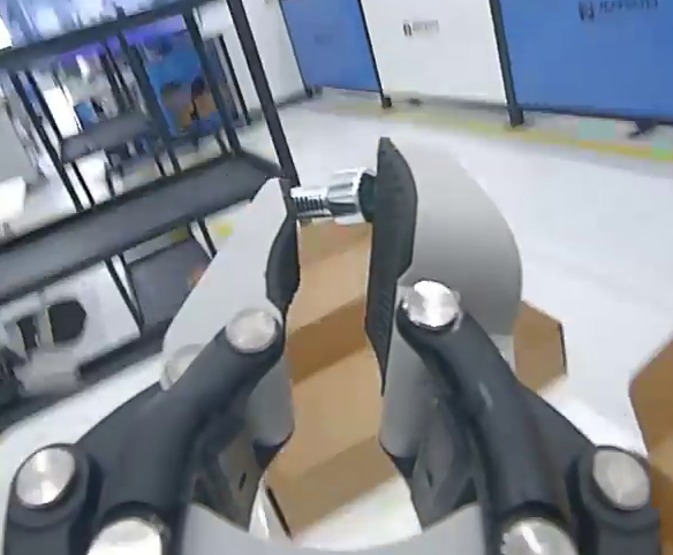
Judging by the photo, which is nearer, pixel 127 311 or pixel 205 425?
pixel 205 425

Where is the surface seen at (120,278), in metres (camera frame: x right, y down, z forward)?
(-0.786, 0.012, 2.084)

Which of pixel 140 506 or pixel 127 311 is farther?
pixel 127 311

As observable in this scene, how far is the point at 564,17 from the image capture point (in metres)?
2.210

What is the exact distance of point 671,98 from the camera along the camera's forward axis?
1.950m

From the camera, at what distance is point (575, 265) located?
1.553m

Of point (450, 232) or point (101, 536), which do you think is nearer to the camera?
point (101, 536)

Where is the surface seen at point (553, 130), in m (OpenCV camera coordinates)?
(1.005, -0.646, 2.469)

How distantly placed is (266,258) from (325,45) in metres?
4.355

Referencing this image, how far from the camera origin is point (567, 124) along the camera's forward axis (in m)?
2.485

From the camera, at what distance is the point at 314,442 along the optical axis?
2.021 ft

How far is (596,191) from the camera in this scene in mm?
1860

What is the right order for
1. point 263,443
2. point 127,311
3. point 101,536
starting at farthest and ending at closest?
1. point 127,311
2. point 263,443
3. point 101,536

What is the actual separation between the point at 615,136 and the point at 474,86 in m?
0.929

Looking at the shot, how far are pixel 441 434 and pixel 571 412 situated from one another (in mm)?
512

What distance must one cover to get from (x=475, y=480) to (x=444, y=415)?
0.012 meters

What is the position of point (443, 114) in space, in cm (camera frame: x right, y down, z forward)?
(62.4, -93.1, 320.2)

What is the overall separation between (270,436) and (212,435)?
0.052 ft

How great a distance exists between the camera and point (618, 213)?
171.7 centimetres

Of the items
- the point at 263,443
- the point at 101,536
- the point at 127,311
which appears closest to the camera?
the point at 101,536

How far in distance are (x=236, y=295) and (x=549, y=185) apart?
206.7 cm

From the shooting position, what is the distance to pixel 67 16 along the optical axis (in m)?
3.136

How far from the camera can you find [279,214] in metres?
0.112
